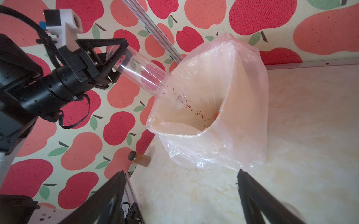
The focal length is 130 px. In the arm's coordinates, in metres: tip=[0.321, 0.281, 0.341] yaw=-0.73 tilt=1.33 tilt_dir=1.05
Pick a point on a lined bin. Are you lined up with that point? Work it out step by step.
Lined bin: at (174, 132)
Going straight down, the gripper lands at: (277, 222)
Gap right in the image ≈ -0.067 m
Gap up in the image ≈ 0.103 m
Image right, in the arm's axes = (cos(yaw), sin(yaw)) = (cos(-0.73), sin(-0.73)) = (0.745, -0.667)
Image up, in the arm's axes = (-sin(yaw), cos(yaw)) = (0.667, 0.745)
Move = gap right · image right + gap up · image up = -0.067 · (0.745, -0.667) + 0.103 · (0.667, 0.745) = (0.019, 0.121) m
Goal = tip + move = (0.321, 0.281) + (0.019, 0.121) = (0.340, 0.402) m
Distance to move = √(0.019² + 0.121²) = 0.122 m
Lined up (within 0.02 m)? 0.122 ≥ 0.02, so no
